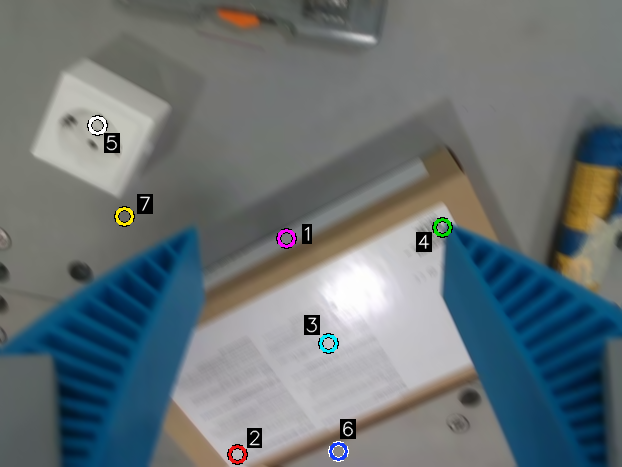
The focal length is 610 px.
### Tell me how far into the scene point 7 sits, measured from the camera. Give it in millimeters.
475 mm

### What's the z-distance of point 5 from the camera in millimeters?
411 mm

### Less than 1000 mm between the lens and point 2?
yes

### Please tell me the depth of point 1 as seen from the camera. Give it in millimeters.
460 mm

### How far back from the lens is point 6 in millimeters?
575 mm

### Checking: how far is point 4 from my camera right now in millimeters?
408 mm

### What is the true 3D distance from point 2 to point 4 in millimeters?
247 mm

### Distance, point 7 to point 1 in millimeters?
127 mm

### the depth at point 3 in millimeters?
447 mm

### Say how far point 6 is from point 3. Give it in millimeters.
177 mm

